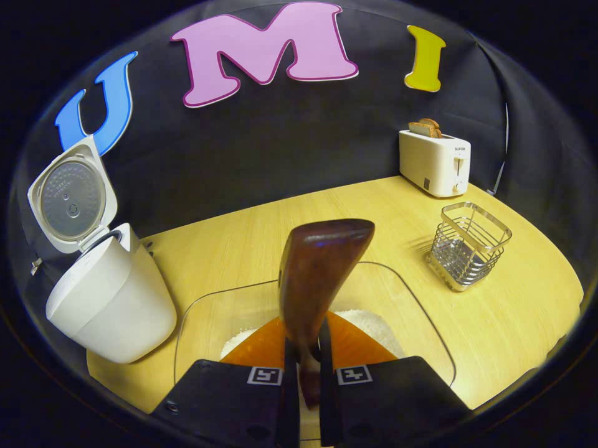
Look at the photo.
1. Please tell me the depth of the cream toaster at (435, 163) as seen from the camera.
The cream toaster at (435, 163) sits 14.1 in from the camera.
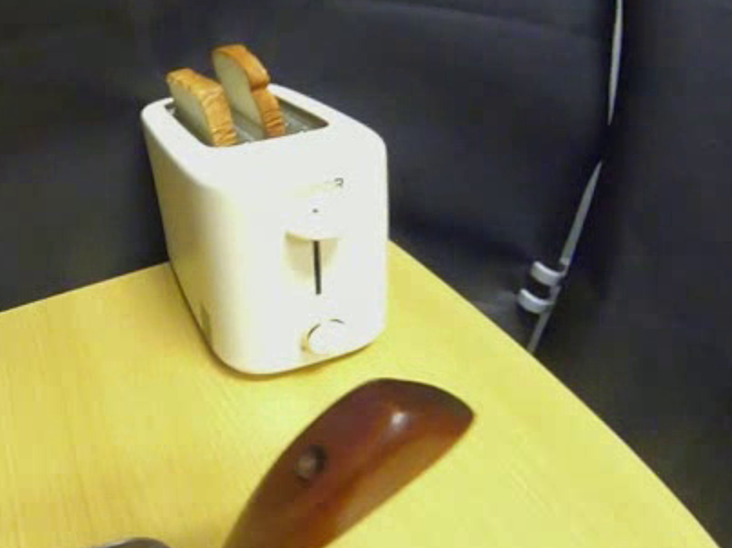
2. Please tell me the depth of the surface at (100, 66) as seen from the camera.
The surface at (100, 66) sits 14.0 in from the camera.
